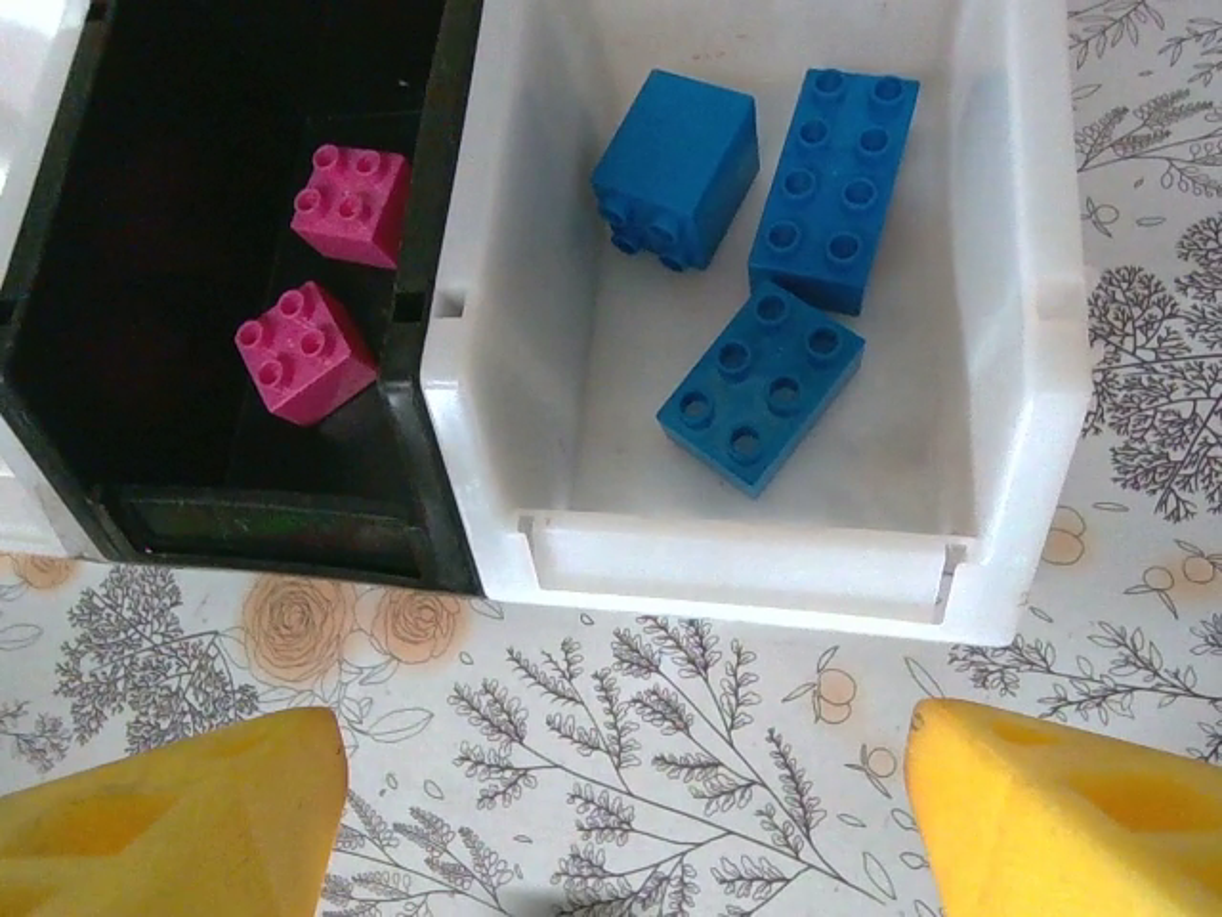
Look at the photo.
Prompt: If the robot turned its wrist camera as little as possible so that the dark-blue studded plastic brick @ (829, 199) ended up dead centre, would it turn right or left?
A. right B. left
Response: A

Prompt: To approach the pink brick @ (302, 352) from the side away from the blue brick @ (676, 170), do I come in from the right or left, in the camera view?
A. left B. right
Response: A

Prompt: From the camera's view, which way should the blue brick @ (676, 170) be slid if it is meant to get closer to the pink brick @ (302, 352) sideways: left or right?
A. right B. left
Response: B

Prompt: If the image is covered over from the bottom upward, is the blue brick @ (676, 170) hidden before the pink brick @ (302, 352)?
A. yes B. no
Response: B

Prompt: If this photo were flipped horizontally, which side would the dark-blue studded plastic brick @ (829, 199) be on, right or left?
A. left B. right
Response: A

